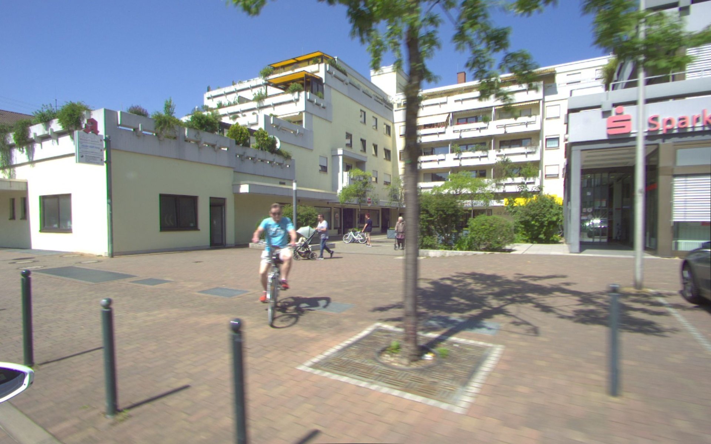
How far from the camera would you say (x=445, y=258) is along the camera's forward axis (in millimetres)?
12651

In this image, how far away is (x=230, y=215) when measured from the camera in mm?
18628

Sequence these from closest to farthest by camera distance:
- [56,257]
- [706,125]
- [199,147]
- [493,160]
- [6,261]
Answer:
[706,125] → [6,261] → [56,257] → [199,147] → [493,160]

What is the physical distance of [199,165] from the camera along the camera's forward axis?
55.7ft

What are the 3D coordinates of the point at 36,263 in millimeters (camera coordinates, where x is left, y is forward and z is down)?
(10190, 11611, 1075)

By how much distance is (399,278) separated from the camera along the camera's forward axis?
8.59 m

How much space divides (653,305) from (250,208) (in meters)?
18.9

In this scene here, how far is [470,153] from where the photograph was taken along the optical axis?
119ft

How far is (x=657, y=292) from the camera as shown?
642 cm

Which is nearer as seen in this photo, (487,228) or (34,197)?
(487,228)

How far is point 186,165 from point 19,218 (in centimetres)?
898

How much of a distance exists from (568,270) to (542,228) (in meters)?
8.89

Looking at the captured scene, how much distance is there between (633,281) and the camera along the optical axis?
7447 millimetres

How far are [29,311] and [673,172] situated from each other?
15.5 meters

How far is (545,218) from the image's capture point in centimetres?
1684

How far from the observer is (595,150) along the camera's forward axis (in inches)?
452

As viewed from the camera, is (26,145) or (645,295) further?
(26,145)

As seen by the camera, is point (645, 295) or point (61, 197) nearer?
point (645, 295)

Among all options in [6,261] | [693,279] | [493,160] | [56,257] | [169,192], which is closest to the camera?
[693,279]

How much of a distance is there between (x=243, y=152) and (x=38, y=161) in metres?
8.97

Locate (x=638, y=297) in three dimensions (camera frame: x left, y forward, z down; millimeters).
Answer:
(-4802, 6181, 1129)

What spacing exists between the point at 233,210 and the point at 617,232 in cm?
2022

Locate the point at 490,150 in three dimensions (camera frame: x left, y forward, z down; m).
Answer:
(-13.45, 36.31, -7.55)
